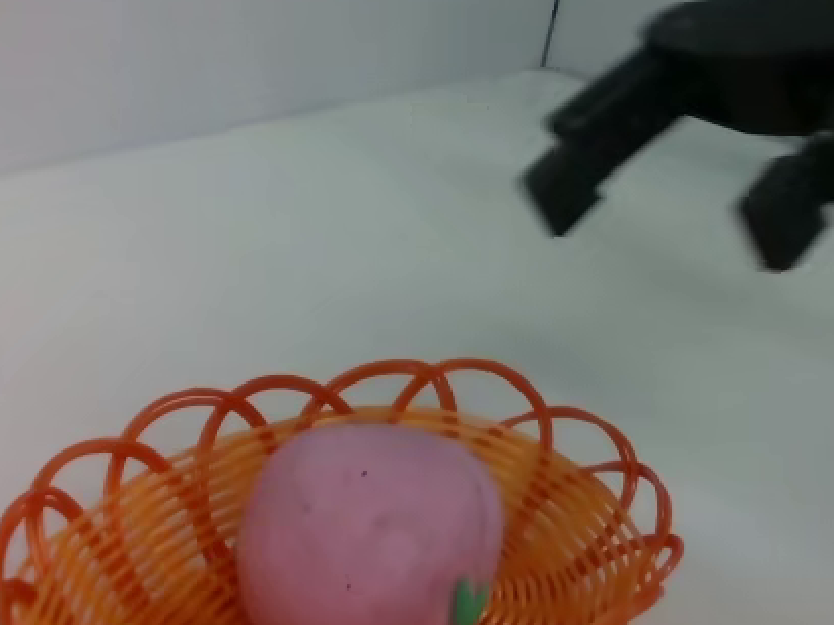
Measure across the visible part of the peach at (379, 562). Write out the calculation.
Actual size ≈ 5.8 cm
Endpoints: (239, 527), (491, 590)
Size in the image = √((491 - 239)² + (590 - 527)²) = 260 px
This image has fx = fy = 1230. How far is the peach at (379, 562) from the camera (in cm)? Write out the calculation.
Depth = focal length · actual size / size in the image = 1230 · 5.8 / 260 = 27.4 cm
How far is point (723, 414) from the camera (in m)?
0.450
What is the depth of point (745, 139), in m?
0.835
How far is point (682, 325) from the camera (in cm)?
52.1
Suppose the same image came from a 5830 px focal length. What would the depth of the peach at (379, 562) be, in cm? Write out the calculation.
Depth = focal length · actual size / size in the image = 5830 · 5.8 / 260 = 130.1 cm
